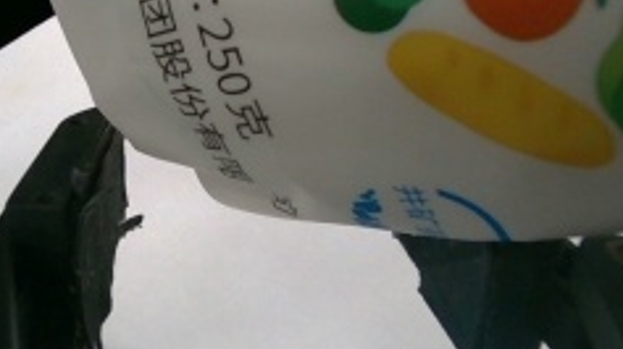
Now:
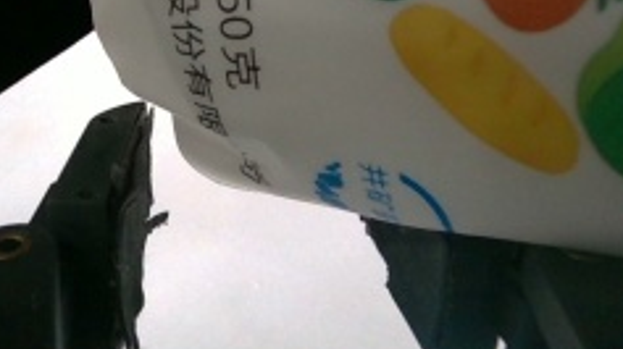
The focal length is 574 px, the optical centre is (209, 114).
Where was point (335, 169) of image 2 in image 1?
on the gripper
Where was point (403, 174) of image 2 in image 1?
moved
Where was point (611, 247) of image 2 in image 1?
on the gripper
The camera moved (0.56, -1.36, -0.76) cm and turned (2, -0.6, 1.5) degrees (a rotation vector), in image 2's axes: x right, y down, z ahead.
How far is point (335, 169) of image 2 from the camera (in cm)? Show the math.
In image 1: it moves with the camera, so can't triangulate
Depth: about 7.5 cm
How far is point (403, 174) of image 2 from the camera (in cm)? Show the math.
In image 1: it moved, so can't triangulate
Depth: about 6.9 cm
